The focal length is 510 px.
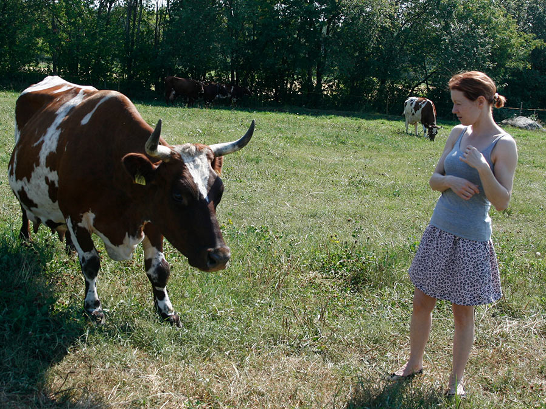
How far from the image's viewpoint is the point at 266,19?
104ft

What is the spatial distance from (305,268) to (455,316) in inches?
83.2

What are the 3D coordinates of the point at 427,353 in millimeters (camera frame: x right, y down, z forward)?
(1231, 1187, 4050)

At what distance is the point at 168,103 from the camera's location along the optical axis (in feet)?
88.9

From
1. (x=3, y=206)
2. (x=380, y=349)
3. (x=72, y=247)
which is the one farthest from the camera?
(x=3, y=206)

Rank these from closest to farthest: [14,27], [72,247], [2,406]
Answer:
[2,406] → [72,247] → [14,27]

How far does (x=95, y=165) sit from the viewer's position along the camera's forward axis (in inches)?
160

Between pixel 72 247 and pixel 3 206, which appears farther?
pixel 3 206

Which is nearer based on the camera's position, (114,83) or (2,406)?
(2,406)

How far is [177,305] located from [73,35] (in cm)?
2973

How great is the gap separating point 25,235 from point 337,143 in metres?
11.0

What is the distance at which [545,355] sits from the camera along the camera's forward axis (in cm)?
405

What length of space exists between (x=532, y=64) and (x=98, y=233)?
131 feet

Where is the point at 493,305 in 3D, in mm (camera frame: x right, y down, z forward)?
(2080, 954, 4803)

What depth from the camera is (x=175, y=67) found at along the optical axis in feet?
104

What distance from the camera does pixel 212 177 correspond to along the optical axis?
145 inches

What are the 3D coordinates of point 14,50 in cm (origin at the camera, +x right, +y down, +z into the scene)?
(-1485, -888, 2923)

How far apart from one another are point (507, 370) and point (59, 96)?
4.90m

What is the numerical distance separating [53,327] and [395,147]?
43.9ft

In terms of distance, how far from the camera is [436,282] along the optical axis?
11.1ft

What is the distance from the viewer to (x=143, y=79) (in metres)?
31.4

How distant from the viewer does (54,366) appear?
11.4ft

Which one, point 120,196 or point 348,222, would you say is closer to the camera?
point 120,196
